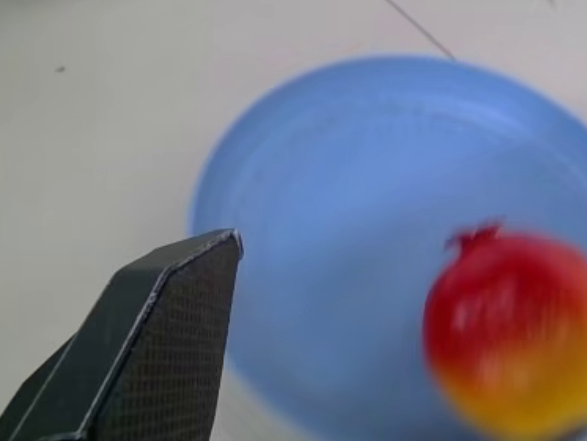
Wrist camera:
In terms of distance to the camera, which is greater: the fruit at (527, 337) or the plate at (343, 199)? the plate
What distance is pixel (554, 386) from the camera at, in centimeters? 17.8 centimeters
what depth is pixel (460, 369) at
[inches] 7.2 inches
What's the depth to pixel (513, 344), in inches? 7.1 inches
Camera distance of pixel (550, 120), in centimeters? 29.7 centimeters
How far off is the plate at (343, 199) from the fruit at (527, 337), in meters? 0.117 meters
